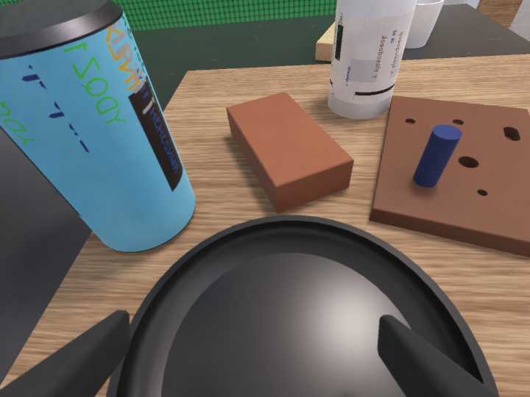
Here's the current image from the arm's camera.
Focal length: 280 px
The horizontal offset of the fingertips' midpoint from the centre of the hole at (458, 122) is 8.7 in.
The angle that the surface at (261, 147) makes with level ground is 0°.
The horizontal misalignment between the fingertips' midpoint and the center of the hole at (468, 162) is 7.1 in.
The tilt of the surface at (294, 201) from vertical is 0°.
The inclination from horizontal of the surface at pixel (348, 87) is 90°.
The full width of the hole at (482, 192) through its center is 0.2 in.
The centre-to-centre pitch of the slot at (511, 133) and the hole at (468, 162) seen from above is 2.0 in.
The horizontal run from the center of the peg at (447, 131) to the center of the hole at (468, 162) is 1.4 in.
